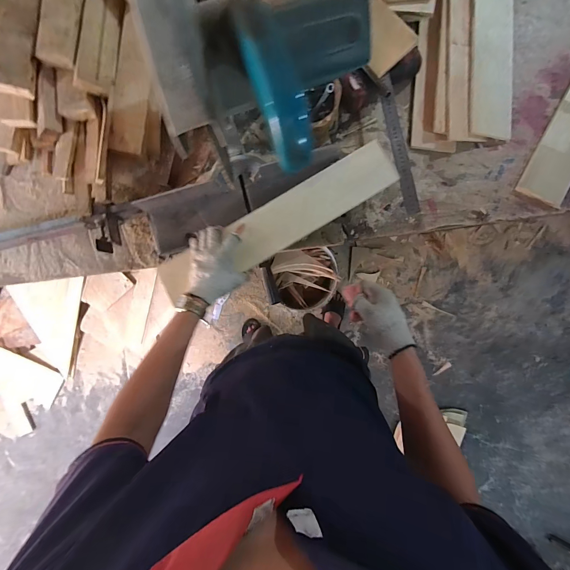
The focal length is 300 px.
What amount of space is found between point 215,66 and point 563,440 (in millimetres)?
1832

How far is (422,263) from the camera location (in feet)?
4.570

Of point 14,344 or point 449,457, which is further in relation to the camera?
point 14,344

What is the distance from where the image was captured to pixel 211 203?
0.684 metres

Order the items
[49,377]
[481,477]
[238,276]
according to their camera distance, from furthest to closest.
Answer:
[49,377]
[481,477]
[238,276]

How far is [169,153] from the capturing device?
27.07 inches

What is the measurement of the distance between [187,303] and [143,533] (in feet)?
1.168

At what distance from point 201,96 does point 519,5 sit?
0.903 meters

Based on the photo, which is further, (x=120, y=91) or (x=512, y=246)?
(x=512, y=246)

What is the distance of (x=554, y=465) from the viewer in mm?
1284

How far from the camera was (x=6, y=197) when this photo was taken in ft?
2.436

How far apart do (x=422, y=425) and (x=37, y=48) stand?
3.196 ft

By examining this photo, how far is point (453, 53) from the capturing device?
2.214ft

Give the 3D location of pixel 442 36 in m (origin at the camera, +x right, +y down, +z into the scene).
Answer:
(0.357, -0.567, 0.677)

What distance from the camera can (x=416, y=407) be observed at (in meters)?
0.474

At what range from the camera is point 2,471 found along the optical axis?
1460mm

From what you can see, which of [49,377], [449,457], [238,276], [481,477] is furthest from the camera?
[49,377]

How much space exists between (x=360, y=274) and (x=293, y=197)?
2.852 feet

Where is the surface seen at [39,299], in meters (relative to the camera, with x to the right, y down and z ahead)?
(-1.127, 0.068, 1.363)

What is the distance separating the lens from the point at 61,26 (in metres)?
0.582

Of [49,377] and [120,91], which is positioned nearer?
[120,91]

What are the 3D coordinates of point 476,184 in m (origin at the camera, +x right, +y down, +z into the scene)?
(0.452, -0.235, 0.700)

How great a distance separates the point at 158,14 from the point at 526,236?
1622 millimetres
